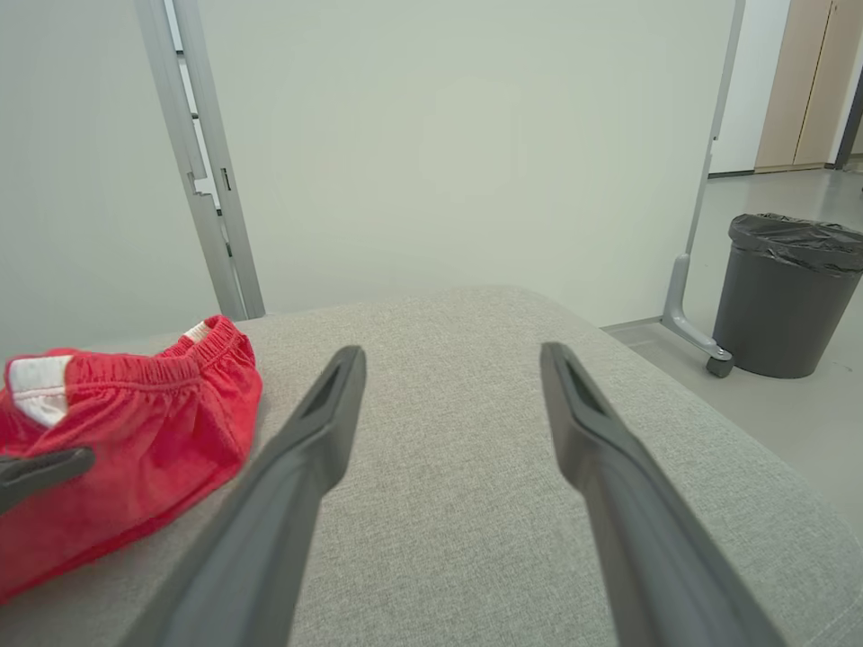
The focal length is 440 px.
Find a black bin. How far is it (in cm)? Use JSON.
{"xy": [798, 259], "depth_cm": 85.3}
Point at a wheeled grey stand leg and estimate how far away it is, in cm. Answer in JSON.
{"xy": [674, 320], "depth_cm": 111.9}
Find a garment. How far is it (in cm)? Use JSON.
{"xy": [159, 410], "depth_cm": 24.5}
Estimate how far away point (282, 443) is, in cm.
8.0
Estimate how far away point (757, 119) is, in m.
3.000
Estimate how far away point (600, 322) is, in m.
1.080
